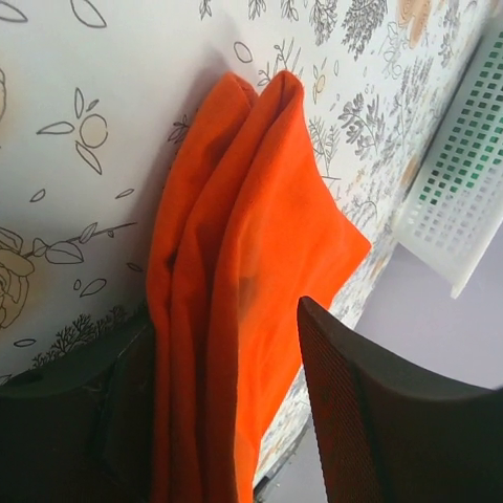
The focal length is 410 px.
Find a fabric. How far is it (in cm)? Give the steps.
Position in the image: (252, 236)
Opposite edges: (154, 462), (306, 129)
Span in pixels = √((306 - 154)² + (462 - 129)²) = 366 px
True span ≈ 11.5 cm
Depth = focal length × true span / span in pixels = 410 × 11.5 / 366 = 12.9 cm
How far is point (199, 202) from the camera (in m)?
0.120
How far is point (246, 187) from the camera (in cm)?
12.3
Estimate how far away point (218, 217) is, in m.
0.123
